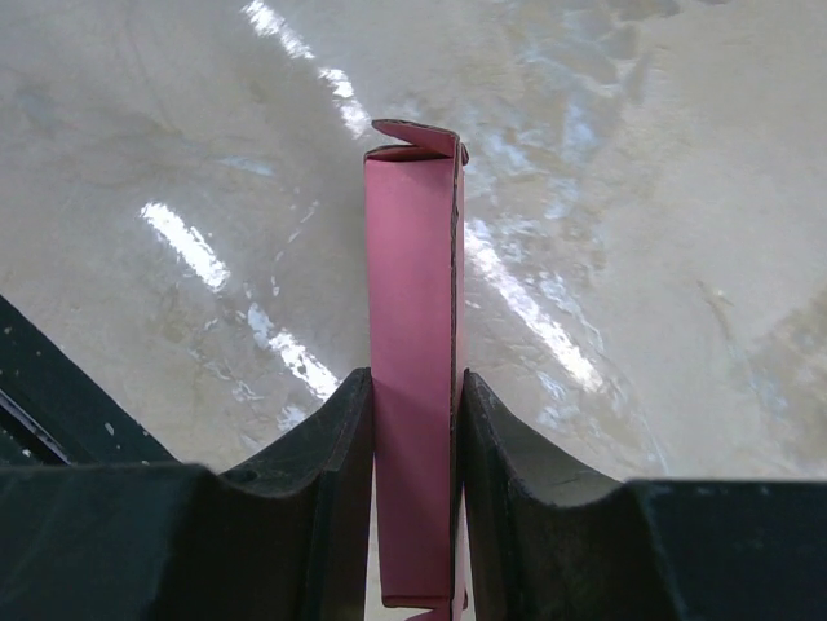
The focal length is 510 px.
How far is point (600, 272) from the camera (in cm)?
24.0
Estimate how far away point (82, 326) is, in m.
0.226
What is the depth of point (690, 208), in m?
0.240
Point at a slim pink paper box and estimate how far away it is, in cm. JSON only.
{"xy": [415, 177], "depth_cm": 12.0}
